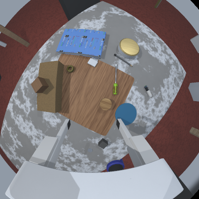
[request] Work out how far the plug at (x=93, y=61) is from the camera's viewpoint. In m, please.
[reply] 0.313 meters.
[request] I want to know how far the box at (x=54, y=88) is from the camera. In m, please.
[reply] 0.270 meters.
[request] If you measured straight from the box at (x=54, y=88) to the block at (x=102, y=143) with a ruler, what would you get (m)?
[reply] 0.272 meters.
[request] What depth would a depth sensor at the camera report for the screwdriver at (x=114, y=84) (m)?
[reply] 0.313 meters.
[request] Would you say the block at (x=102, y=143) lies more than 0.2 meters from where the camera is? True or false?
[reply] True.
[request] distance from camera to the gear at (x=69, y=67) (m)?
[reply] 0.314 meters.
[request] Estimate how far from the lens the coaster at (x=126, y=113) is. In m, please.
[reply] 0.330 meters.
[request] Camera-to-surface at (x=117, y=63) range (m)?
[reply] 0.323 meters.
